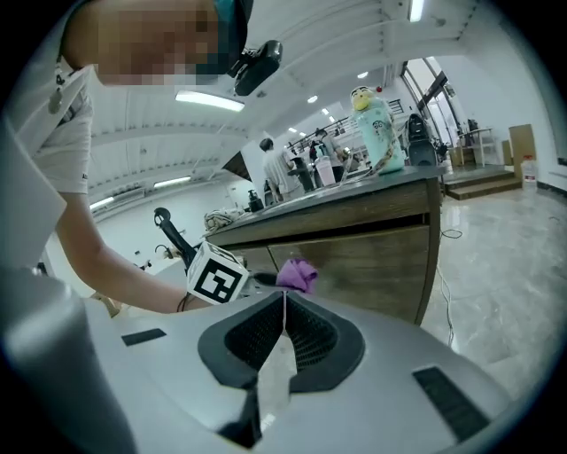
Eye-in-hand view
Q: Determine the distance from the cloth at (298, 275) to pixel (187, 193). (in meters) Number only.
A: 5.84
Q: How much extra distance from the camera does pixel (291, 125) have compared with the cloth at (298, 275)? (in meters) Number only.
A: 3.02
Q: Compute the depth of pixel (314, 241) in camera coordinates. (in meters) Number only.
A: 0.29
Q: Pixel (259, 291) is less than 0.4 m from camera, true? Write 1 for yes and 0 for no.
A: 1
